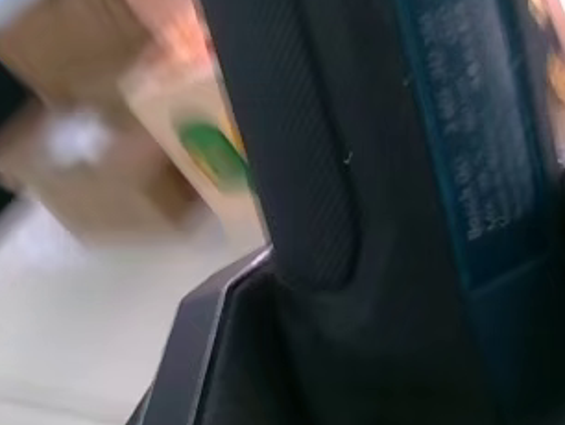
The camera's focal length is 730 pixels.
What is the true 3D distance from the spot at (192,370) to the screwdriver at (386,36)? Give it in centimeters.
3.6 cm
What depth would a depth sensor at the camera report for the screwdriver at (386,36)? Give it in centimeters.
6.1 cm
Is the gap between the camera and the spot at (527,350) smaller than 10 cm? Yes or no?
Yes
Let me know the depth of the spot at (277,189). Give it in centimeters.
7.0 cm
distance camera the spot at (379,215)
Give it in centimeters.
6.7 cm
